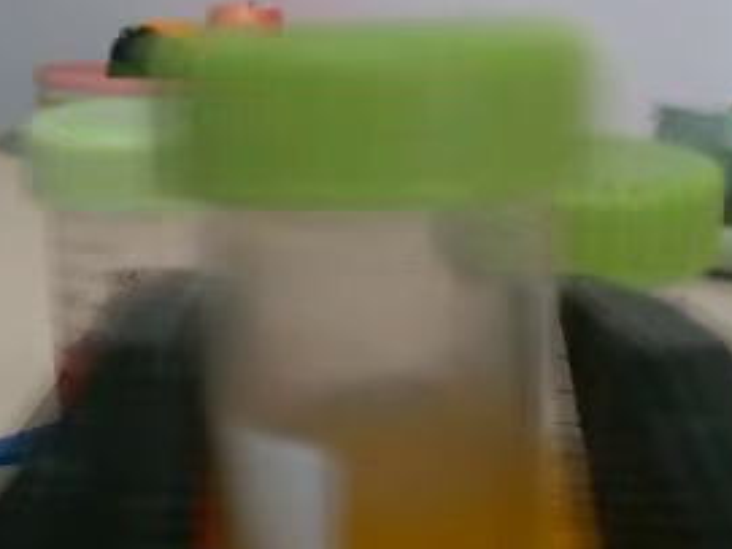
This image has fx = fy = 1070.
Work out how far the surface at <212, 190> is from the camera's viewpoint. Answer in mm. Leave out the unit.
80
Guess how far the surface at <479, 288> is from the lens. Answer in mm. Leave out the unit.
80
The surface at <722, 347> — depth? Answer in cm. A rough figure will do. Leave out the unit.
8
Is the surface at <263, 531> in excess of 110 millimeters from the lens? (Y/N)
N
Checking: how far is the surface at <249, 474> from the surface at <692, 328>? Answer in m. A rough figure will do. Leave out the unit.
0.04
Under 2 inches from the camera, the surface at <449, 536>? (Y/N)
N
